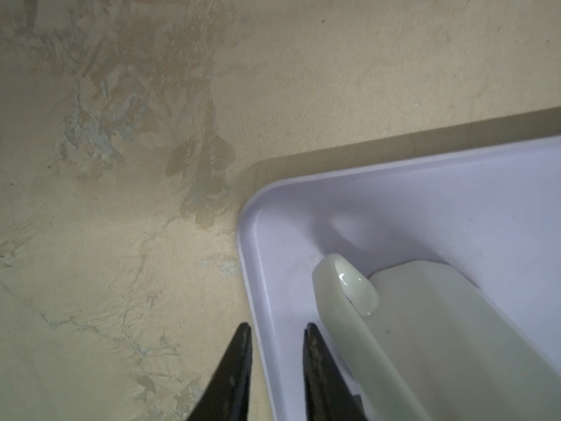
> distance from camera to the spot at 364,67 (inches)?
It's 4.8 in away.
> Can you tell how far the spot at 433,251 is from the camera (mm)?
I'd say 139 mm.
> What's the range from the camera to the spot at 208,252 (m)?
It's about 0.163 m away.
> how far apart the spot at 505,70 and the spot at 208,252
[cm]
About 19.0 cm, straight-line.
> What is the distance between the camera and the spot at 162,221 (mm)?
About 162 mm.
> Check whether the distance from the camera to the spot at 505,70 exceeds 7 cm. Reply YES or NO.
YES.
